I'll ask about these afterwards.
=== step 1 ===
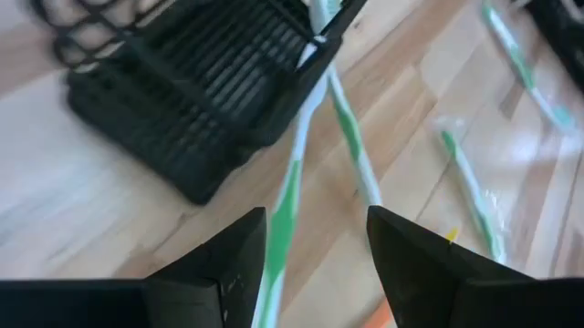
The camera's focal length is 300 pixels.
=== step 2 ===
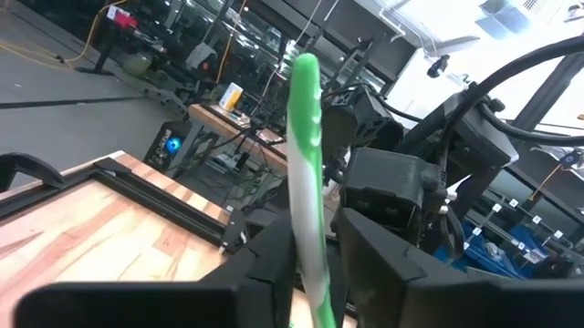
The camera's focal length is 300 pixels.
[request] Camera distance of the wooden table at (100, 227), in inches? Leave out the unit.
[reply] 20.1
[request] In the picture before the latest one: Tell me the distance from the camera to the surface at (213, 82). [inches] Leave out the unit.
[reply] 7.0
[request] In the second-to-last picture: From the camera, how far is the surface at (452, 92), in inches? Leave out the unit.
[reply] 11.6
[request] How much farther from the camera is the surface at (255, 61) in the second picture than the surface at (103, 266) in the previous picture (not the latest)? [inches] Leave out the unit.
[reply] 169.5
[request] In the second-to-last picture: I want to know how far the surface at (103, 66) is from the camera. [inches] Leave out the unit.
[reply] 6.0
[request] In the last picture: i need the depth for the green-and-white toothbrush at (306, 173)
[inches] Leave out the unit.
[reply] 3.2
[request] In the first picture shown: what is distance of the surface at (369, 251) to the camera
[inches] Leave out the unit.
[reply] 8.2
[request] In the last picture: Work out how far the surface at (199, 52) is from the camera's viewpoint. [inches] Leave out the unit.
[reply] 168.1
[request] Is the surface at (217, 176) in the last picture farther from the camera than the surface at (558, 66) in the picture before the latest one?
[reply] Yes.
